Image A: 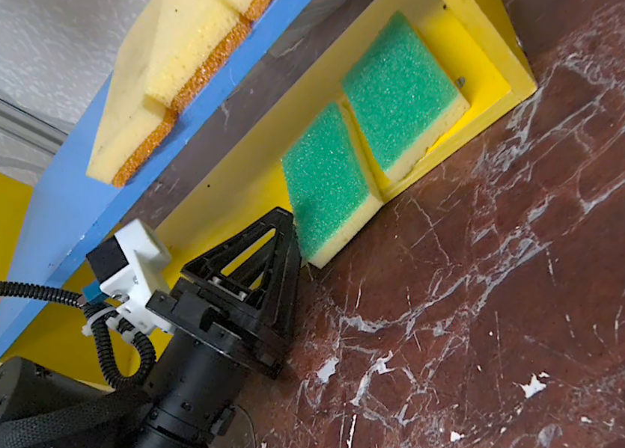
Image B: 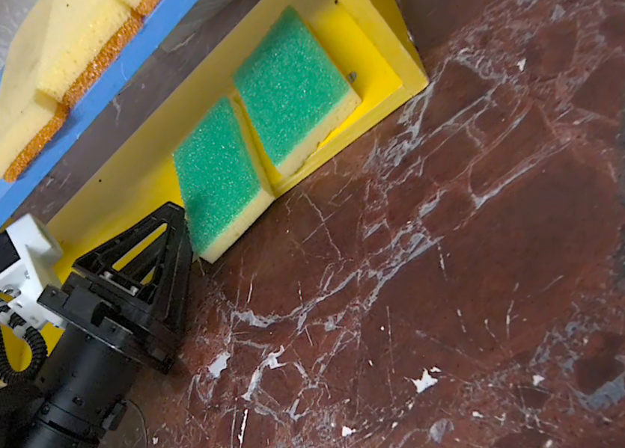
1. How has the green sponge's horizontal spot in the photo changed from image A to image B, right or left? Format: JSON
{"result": "left"}
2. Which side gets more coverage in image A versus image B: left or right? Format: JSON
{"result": "left"}
